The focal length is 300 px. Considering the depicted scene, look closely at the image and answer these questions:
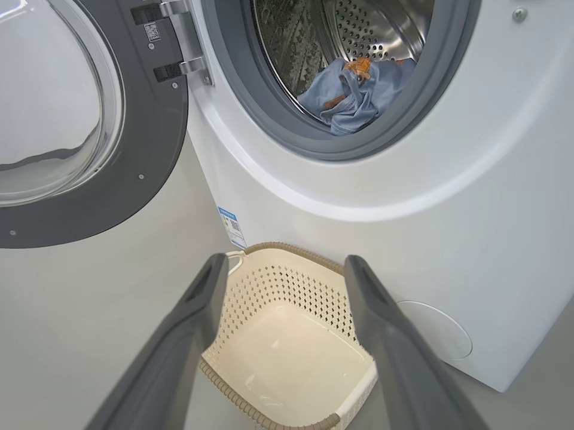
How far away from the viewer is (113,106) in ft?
1.23

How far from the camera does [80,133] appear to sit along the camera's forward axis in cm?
37.3

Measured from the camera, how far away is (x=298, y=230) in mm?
458

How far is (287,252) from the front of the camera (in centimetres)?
47.6

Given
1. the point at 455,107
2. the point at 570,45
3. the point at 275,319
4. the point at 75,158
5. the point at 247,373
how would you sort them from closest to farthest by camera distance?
the point at 570,45, the point at 455,107, the point at 75,158, the point at 247,373, the point at 275,319

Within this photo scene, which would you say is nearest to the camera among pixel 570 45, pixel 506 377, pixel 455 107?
pixel 570 45

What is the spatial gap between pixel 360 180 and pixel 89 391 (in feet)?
1.75

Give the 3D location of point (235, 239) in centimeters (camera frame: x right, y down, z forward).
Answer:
(-11.5, 5.5, 65.6)

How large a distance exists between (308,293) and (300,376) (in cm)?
12.2

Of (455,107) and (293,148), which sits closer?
(455,107)

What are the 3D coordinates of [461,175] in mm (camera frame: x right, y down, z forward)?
(149, -33, 251)

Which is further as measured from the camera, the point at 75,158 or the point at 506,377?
the point at 75,158

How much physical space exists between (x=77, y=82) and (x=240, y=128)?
213mm

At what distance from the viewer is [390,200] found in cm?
32.3

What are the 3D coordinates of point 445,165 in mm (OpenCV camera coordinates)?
(141, -44, 262)

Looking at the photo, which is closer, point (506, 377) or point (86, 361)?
point (506, 377)

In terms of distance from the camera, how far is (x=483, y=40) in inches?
7.93

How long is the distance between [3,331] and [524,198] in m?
0.91

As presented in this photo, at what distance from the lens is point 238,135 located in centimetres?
45.8

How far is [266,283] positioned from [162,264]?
0.32 m

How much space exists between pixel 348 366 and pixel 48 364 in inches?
21.18

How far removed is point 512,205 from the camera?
22.9 cm

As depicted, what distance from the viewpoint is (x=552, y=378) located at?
14.37 inches
